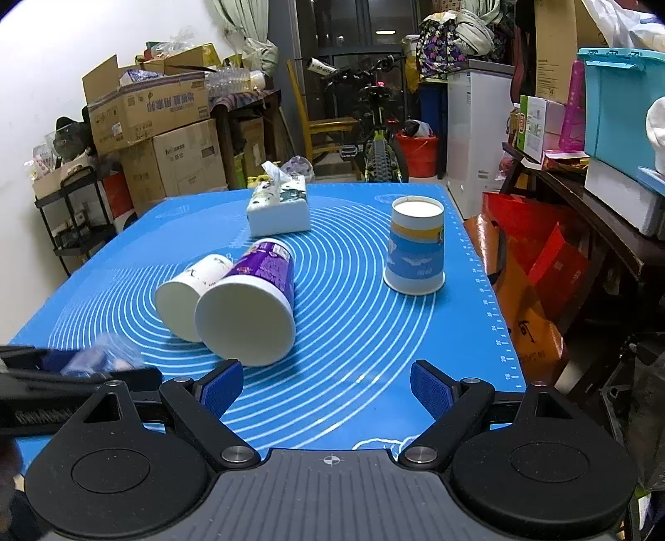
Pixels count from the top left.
Q1. The arm sets a ruler down so it separates the blue-and-white paper cup near (416, 249) from the white paper cup near (189, 293). Which side of the ruler is the white paper cup near (189, 293) on in the image, left or right?
A1. left

Q2. If we keep only the pixel columns to the right of the white paper cup near (189, 293)'s center, is the blue-and-white paper cup near (416, 249)'s center kept?
A2. yes

